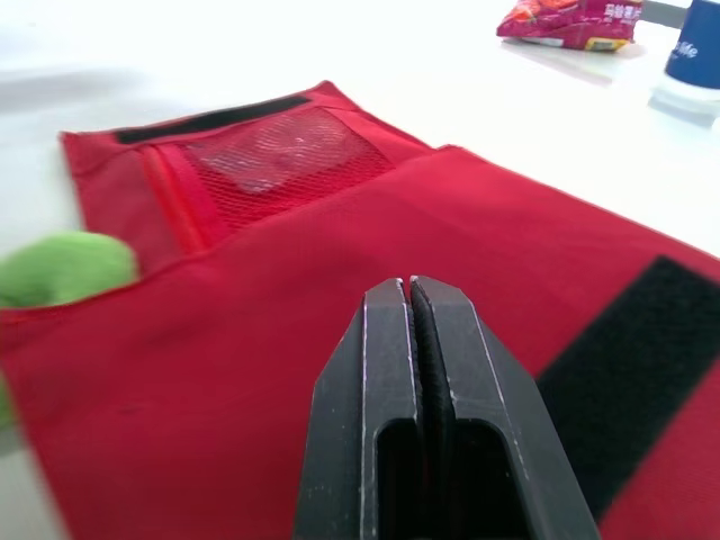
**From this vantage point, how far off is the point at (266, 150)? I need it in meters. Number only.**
0.250

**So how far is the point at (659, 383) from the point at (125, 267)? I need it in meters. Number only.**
0.171

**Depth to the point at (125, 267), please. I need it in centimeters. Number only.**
16.2

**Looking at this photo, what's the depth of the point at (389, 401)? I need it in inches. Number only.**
2.4

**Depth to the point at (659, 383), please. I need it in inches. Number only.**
4.0

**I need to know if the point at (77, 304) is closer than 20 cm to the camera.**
Yes

